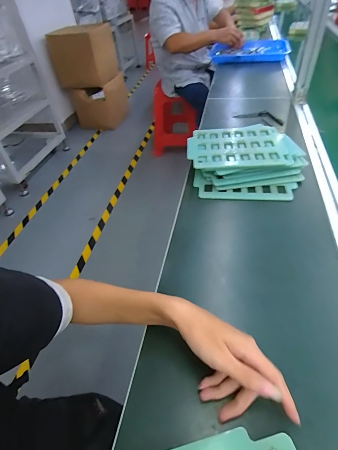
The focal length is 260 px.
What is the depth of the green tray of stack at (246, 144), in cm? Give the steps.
Endpoints: (186, 156), (292, 151)
Actual span ≈ 25.7 cm
Apparent span = √((292 − 186)² + (156 − 151)²) = 106 px
Depth = focal length × actual span ÷ apparent span = 260 × 25.7 ÷ 106 = 63.0 cm
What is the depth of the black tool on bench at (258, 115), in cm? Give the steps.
Endpoints: (233, 116), (283, 125)
Actual span ≈ 16.5 cm
Apparent span = √((283 − 233)² + (125 − 116)²) = 51 px
Depth = focal length × actual span ÷ apparent span = 260 × 16.5 ÷ 51 = 84.1 cm
